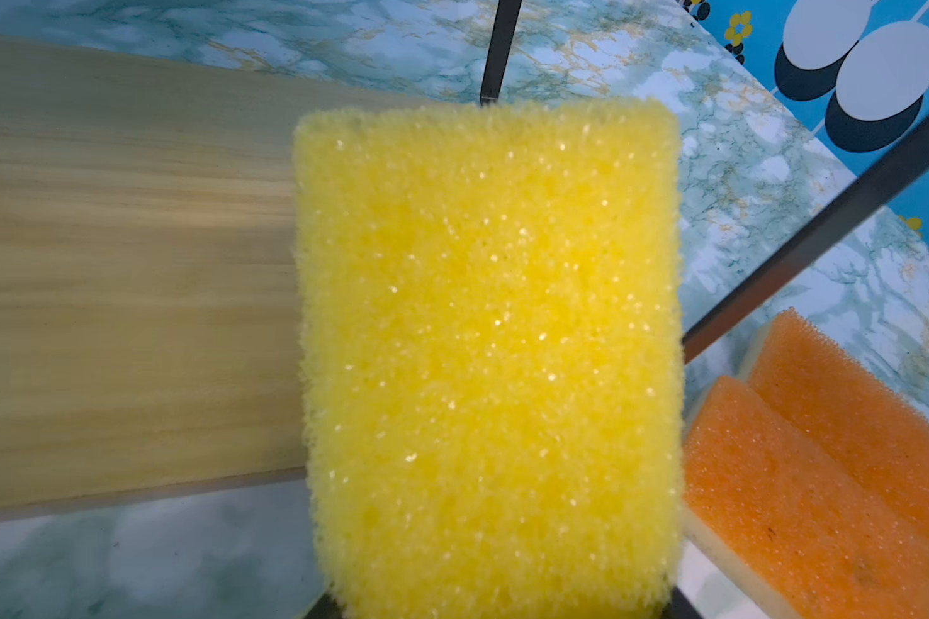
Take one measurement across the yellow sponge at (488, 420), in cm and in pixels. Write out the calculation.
True size ≈ 6.6 cm
Edges: (307, 423), (678, 417)
Apparent size = √((678 - 307)² + (423 - 417)²) = 371 px
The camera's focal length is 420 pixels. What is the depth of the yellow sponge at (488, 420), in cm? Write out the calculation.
Depth = focal length × true size / apparent size = 420 × 6.6 / 371 = 7.5 cm
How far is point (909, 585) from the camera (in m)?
0.167
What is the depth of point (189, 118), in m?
0.194
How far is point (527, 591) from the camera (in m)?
0.075
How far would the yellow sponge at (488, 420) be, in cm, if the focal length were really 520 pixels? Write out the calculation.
Depth = focal length × true size / apparent size = 520 × 6.6 / 371 = 9.3 cm
